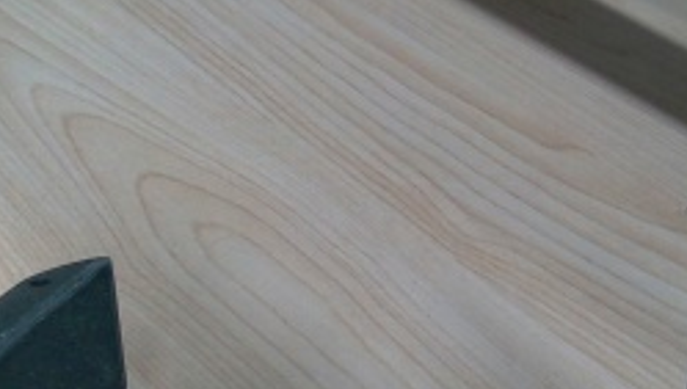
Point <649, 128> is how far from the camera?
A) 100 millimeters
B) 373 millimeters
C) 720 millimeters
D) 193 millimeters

B

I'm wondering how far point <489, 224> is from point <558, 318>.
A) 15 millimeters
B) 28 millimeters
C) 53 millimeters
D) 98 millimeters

C

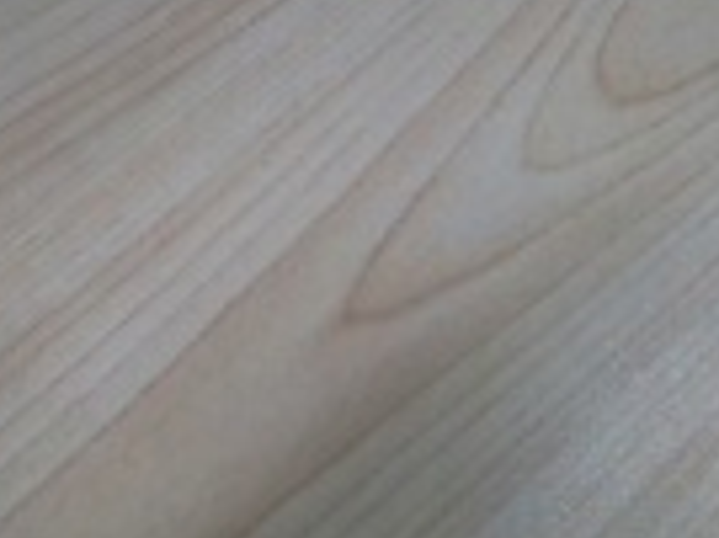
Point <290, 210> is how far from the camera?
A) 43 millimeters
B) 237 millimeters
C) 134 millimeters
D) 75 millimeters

B

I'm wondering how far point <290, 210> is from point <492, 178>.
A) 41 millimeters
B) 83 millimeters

A

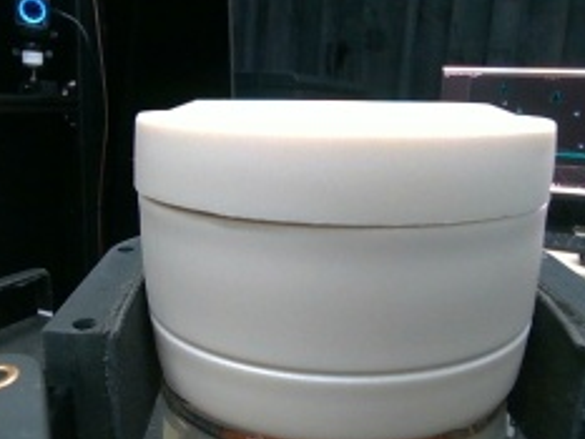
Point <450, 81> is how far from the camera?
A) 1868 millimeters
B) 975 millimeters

A

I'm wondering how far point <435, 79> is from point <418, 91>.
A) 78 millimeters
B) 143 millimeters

A

